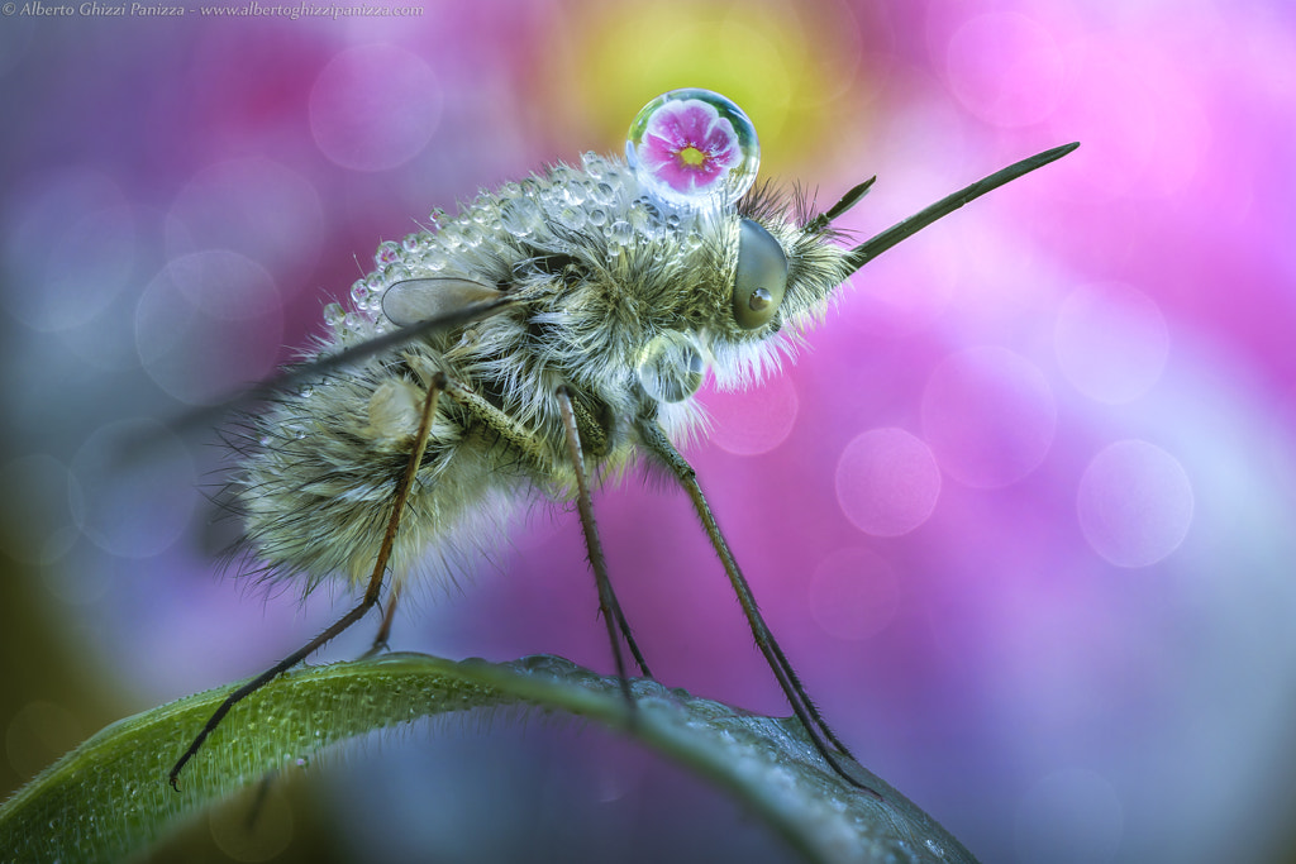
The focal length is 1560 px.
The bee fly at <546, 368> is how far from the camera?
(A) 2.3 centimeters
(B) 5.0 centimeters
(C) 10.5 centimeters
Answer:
A
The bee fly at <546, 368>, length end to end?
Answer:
1.6 centimeters
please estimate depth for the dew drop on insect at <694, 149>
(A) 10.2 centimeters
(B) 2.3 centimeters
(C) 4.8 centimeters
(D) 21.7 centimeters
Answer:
B
